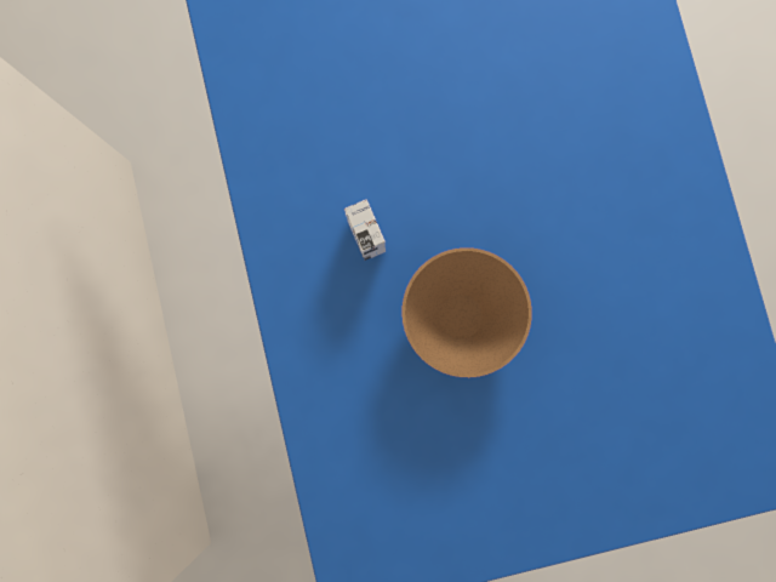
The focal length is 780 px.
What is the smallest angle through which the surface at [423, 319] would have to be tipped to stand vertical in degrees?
38
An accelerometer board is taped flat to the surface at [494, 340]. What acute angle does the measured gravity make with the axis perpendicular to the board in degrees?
53
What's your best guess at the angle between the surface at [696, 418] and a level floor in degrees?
0
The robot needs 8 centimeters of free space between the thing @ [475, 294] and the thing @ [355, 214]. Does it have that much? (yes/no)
No.
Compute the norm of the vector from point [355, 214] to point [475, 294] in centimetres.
16
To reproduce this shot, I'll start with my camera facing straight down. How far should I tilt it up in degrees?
6
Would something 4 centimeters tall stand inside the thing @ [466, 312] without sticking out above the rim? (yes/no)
Yes.
